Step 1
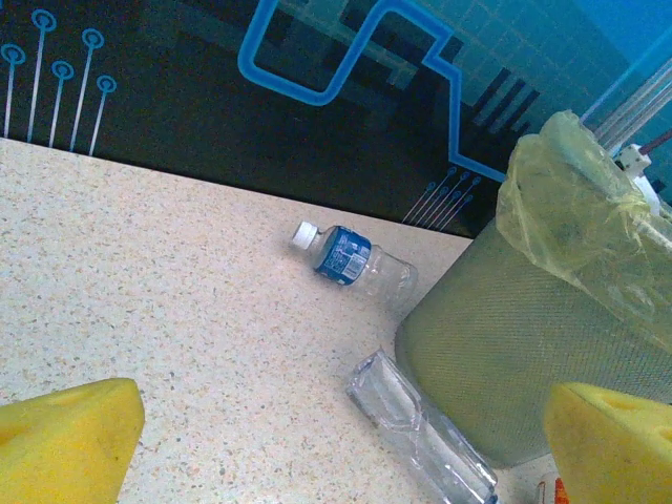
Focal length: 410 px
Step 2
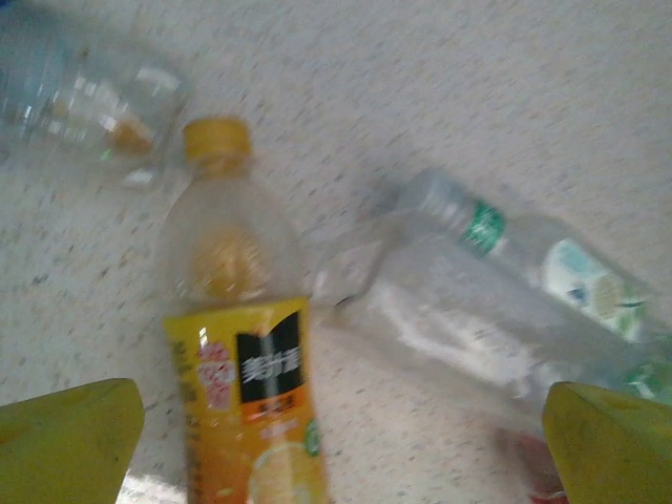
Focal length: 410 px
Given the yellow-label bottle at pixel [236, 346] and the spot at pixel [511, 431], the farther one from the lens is the spot at pixel [511, 431].
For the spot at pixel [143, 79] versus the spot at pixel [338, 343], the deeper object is the spot at pixel [338, 343].
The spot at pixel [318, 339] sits twenty-three centimetres from the camera.
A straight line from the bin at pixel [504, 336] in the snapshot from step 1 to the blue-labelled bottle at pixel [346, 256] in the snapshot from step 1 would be nineteen centimetres long.
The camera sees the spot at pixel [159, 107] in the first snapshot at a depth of forty-four centimetres.
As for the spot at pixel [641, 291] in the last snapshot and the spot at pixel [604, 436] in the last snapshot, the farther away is the spot at pixel [641, 291] in the last snapshot.
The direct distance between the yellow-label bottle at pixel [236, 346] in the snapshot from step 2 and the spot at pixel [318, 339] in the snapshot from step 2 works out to eight centimetres.
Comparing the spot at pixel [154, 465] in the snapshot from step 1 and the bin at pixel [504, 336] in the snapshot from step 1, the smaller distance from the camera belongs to the spot at pixel [154, 465] in the snapshot from step 1.
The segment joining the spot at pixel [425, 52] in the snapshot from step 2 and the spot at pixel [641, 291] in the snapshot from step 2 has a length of twenty centimetres.
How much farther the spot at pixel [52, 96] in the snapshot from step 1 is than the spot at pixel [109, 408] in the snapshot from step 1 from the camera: thirty-one centimetres.
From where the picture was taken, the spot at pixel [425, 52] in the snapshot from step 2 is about twenty-seven centimetres away.
